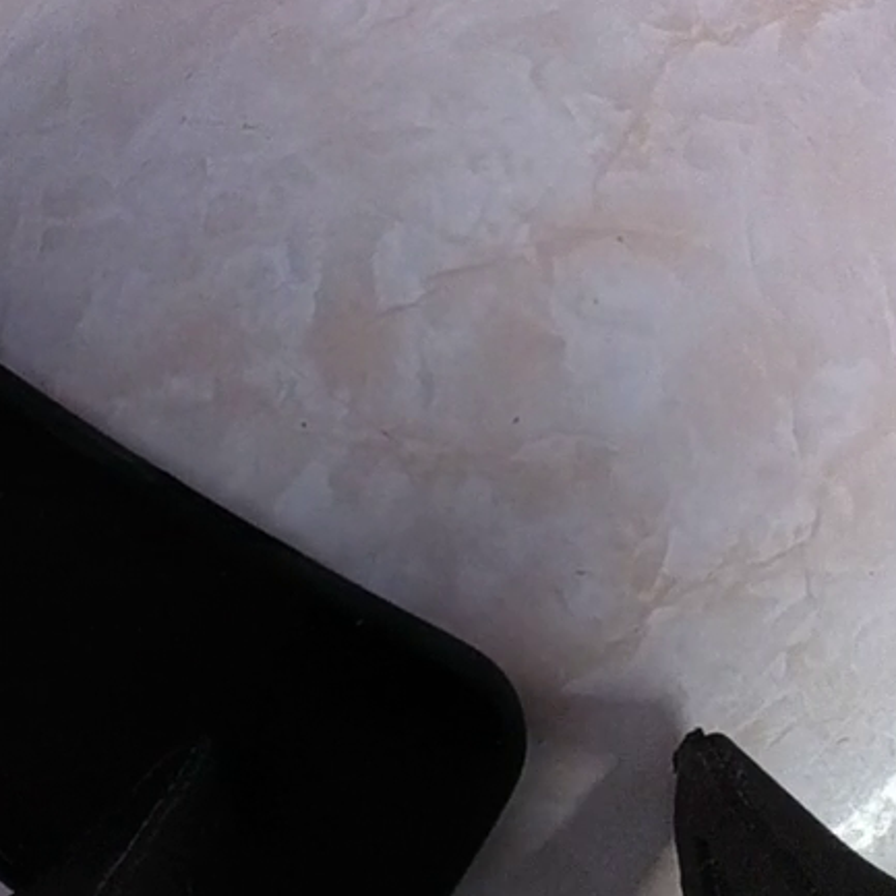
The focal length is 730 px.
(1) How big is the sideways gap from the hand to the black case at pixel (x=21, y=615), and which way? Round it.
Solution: That's 3in left.
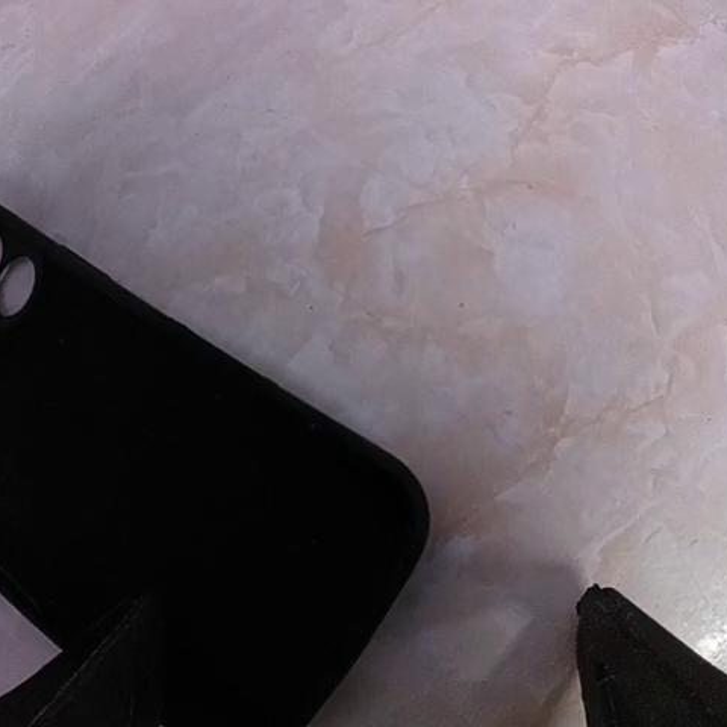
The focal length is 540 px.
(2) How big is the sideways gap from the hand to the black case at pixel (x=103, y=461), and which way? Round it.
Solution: That's 2in left.
